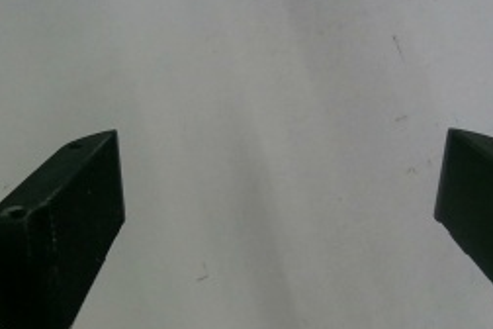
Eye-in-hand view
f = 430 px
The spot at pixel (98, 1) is 0 cm above the work surface.
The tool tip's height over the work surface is 11 cm.
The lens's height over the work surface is 22 cm.
